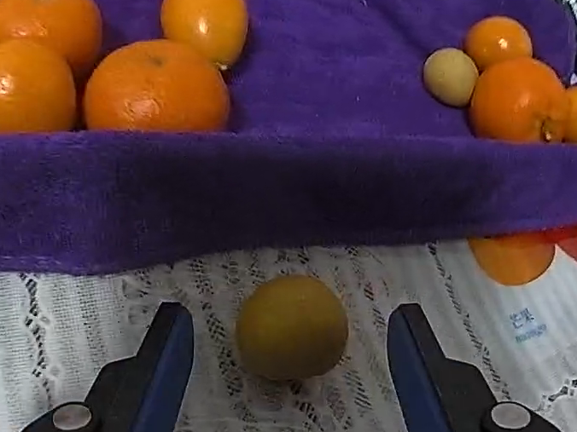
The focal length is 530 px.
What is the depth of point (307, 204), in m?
0.140
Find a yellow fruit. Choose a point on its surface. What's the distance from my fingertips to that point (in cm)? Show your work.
Where the fingertips would meet: at (289, 318), depth ≈ 13.1 cm
Yellow fruit: at (291, 338), depth ≈ 11.6 cm
Forward = object depth - fingertip depth = 11.6 - 13.1 = -1.5 cm
Right of the fingertips ≈ 0.1 cm
Down from the fingertips ≈ 0.1 cm
Distance = √(forward² + right² + down²) = √((-1.5)² + 0.1² + 0.1²) = 1.5 cm
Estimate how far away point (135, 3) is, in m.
0.203
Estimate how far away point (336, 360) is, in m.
0.122
